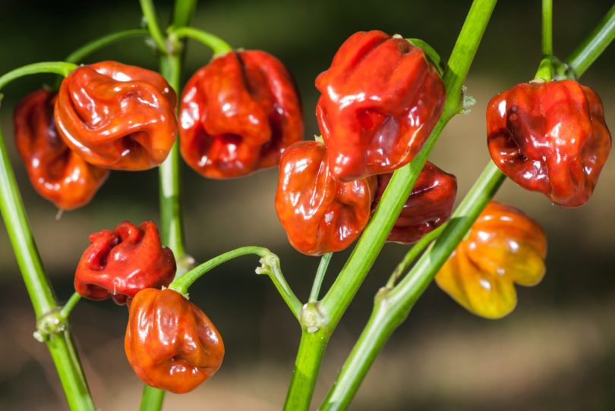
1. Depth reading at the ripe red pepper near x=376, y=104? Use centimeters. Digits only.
27.2
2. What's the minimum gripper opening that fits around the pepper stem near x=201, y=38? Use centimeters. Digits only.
0.4
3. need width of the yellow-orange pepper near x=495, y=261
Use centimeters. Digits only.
3.1
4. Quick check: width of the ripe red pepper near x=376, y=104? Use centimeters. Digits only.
4.0
